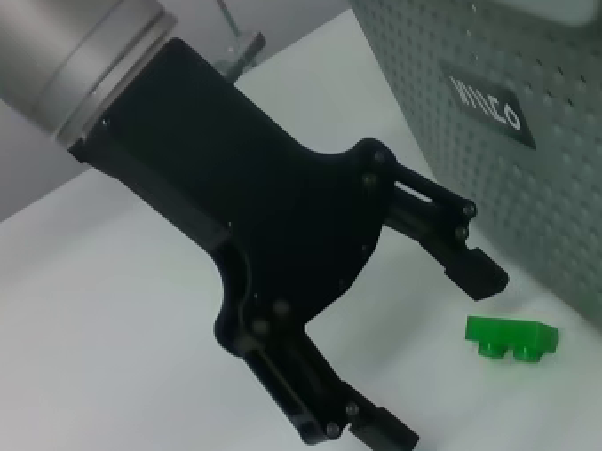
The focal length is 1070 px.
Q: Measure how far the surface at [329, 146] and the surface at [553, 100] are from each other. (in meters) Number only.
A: 0.311
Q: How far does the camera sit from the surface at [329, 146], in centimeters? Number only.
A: 59.9
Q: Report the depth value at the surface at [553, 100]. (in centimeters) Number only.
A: 29.3
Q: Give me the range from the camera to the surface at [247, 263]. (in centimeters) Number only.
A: 32.5
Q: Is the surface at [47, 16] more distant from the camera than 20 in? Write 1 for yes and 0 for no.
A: 0
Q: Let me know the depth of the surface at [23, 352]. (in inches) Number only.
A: 22.6
